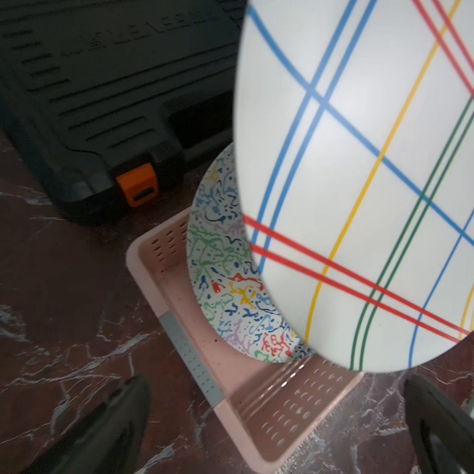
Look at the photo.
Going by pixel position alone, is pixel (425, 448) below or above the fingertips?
below
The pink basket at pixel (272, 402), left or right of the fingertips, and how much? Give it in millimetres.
left 3 mm
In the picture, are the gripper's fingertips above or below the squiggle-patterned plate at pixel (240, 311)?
below
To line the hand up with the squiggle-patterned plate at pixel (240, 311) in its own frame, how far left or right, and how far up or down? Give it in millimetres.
left 37 mm; down 107 mm
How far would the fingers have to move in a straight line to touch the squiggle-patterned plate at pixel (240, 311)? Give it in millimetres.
around 192 mm
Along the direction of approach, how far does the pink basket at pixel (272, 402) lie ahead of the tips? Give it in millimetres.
around 119 mm
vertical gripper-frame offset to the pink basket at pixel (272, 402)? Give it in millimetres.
down 193 mm
